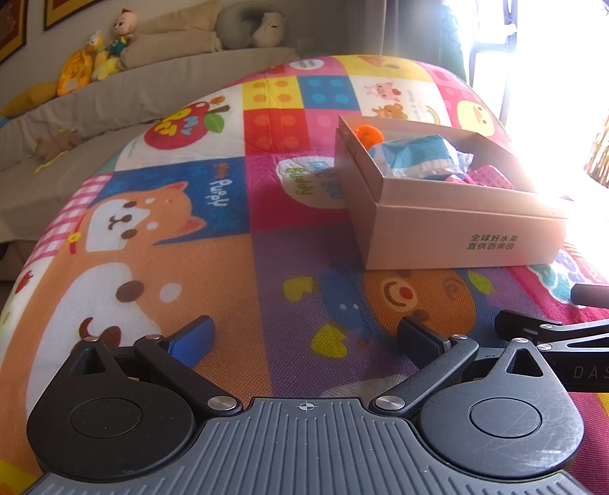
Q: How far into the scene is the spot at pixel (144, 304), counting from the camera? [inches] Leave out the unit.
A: 6.5
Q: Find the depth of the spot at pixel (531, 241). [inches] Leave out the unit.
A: 7.1
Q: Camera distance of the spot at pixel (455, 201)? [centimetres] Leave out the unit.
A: 16.1
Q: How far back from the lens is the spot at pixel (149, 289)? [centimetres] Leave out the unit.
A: 17.6
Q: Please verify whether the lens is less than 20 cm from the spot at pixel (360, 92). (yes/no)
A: No
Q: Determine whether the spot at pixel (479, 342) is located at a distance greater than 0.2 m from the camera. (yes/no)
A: No
